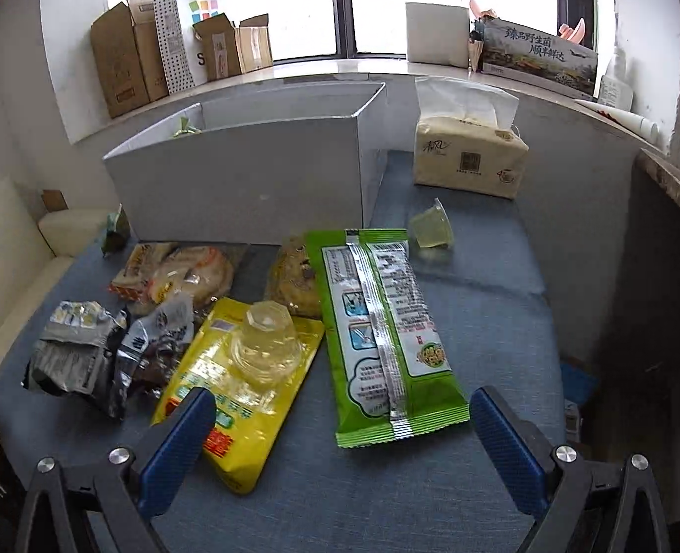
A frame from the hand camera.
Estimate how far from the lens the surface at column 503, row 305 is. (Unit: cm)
The camera is 21.3 cm from the surface at column 503, row 305.

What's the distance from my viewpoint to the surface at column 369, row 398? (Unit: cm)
Maybe 15.2 cm.

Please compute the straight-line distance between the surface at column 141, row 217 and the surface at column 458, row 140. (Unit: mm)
About 372 mm apart.

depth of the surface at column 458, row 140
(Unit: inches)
12.0 in, roughly.

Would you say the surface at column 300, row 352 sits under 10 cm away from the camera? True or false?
false

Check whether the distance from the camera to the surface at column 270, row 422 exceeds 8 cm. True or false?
true

